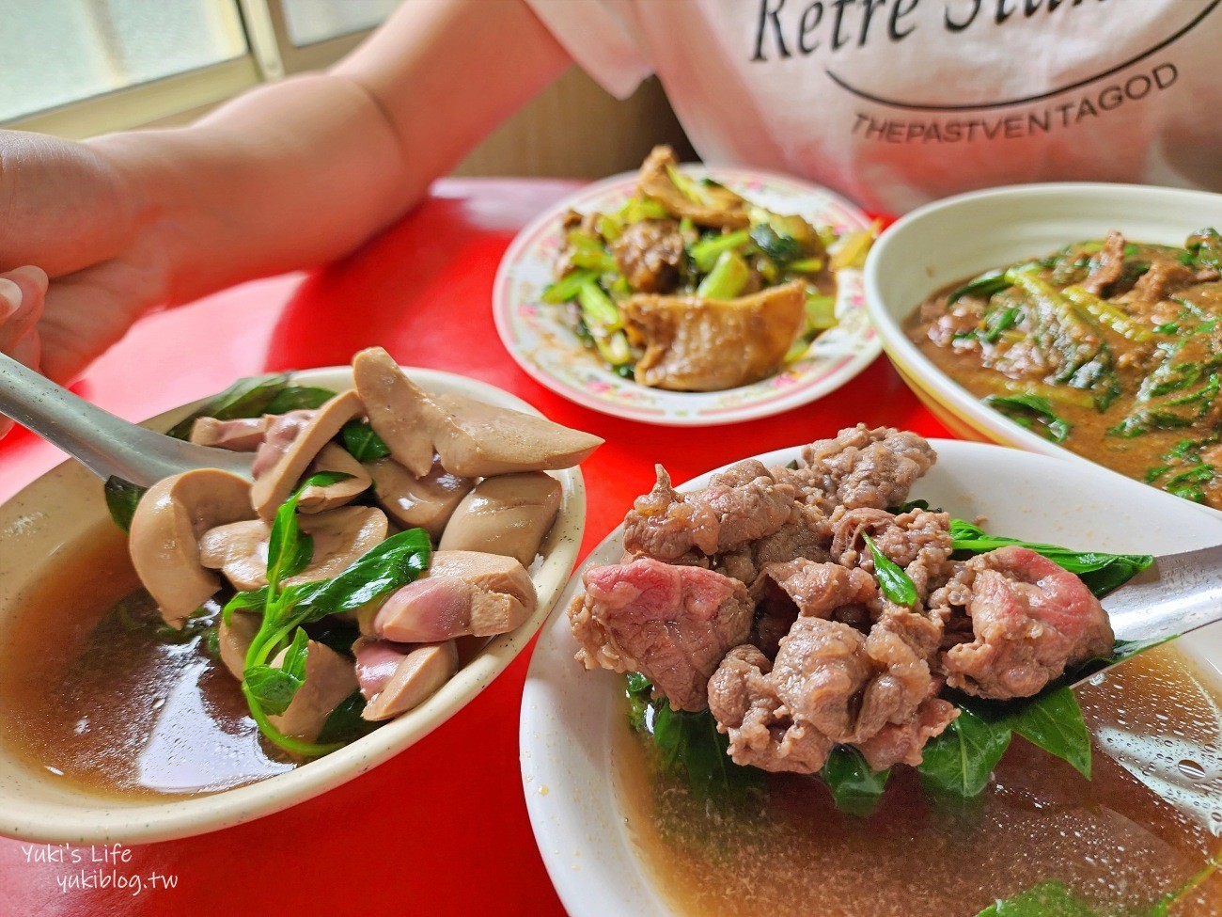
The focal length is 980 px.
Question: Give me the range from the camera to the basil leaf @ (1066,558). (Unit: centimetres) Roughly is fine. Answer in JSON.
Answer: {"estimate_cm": 25}

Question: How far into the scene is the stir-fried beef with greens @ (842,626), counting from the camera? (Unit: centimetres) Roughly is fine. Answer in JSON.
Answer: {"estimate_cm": 22}

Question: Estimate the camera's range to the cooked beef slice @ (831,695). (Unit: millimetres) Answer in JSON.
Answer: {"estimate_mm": 205}

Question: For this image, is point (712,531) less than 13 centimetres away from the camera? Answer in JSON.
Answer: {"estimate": false}

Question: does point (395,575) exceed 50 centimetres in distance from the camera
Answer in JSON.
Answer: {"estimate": false}

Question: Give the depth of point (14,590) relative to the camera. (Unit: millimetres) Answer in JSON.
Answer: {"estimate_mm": 267}

